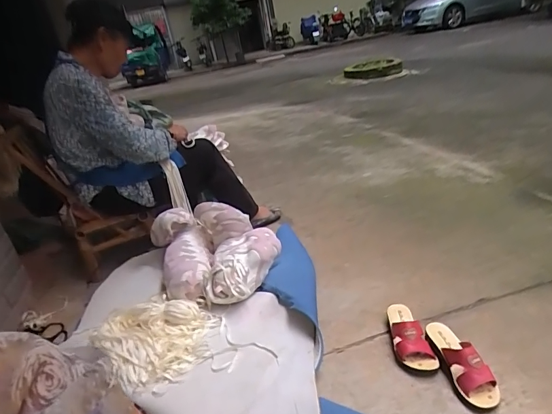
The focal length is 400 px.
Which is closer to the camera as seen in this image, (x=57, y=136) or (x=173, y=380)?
(x=173, y=380)

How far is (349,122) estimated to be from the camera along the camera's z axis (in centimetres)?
287.3

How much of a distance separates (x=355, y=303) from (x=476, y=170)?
113.3 cm

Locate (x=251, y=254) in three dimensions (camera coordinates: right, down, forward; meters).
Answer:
(-0.072, 0.143, 1.185)

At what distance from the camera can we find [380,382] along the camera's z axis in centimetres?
90.5

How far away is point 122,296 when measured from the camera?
1.414 metres

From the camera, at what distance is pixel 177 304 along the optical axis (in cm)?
113.9

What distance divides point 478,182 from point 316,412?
139.0 cm

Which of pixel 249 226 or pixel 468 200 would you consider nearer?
pixel 249 226

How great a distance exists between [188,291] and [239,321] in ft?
0.605

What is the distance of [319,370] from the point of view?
0.948m

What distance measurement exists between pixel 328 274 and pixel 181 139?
708 millimetres

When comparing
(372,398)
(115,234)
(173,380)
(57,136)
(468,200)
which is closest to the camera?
(372,398)

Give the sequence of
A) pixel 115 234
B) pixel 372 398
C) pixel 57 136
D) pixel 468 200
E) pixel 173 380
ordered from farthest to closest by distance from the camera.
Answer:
pixel 468 200 > pixel 115 234 > pixel 57 136 > pixel 173 380 > pixel 372 398

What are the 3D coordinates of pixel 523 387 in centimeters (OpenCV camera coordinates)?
(53.5, 39.0, 84.9)

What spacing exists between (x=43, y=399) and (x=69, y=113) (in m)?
1.168

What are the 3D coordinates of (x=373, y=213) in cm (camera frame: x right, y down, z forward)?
(39.6, 2.8, 160.5)

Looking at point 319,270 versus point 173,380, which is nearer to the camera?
point 173,380

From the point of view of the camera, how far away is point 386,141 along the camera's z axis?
2.444 m

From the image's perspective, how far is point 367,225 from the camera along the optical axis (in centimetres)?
154.1

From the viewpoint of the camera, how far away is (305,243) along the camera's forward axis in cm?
151.7

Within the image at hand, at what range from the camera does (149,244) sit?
1.442 m

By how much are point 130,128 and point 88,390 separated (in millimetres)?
1005
